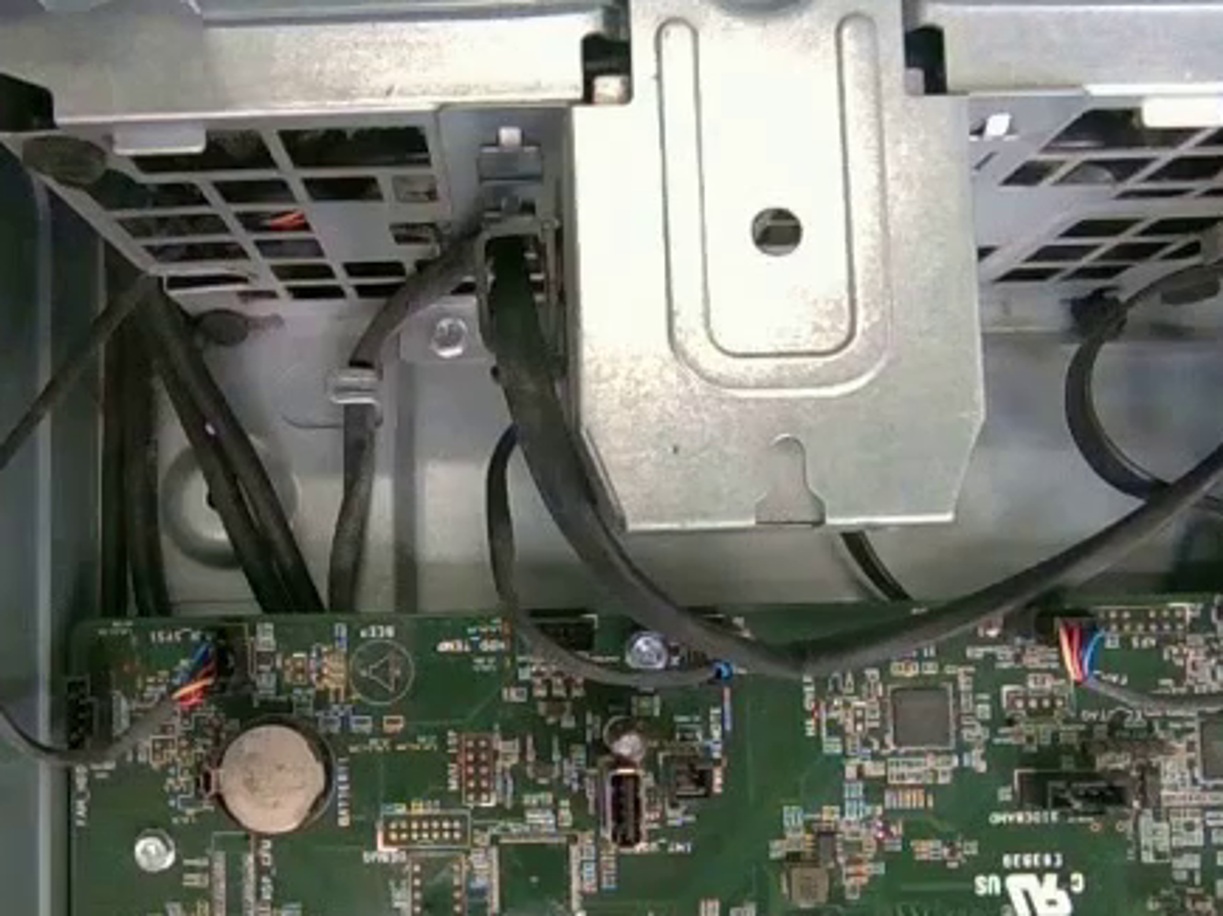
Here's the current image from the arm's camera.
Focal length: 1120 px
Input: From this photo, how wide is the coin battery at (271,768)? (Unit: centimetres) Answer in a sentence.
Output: A gripper closing on the coin battery at (271,768) needs an opening of about 2.0 cm.
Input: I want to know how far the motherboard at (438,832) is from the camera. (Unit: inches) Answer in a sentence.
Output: The z-distance from the camera to the motherboard at (438,832) is 8.3 in.
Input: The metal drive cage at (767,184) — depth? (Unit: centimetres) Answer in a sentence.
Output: Looking through the camera, the metal drive cage at (767,184) is about 13.5 cm away.
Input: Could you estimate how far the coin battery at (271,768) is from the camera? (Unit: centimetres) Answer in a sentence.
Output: The camera sees the coin battery at (271,768) at a depth of 20.7 cm.
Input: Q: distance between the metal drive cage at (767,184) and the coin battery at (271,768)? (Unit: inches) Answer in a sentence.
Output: In the real scene, the metal drive cage at (767,184) and the coin battery at (271,768) are separated by 5.3 in, point to point.
